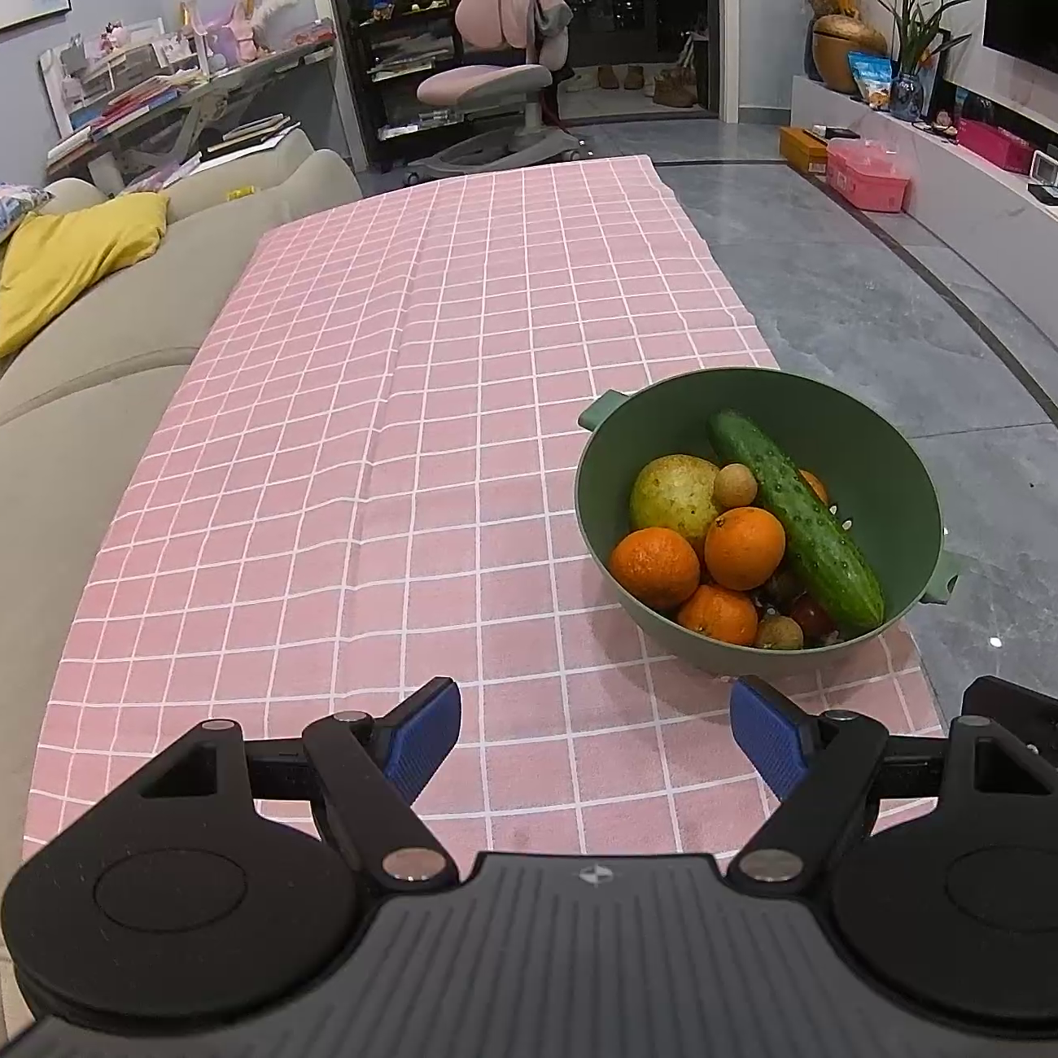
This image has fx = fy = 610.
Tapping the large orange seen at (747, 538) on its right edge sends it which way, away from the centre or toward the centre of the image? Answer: Toward the centre
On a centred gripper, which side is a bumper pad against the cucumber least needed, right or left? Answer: Left
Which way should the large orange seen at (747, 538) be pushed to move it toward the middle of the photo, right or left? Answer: Left
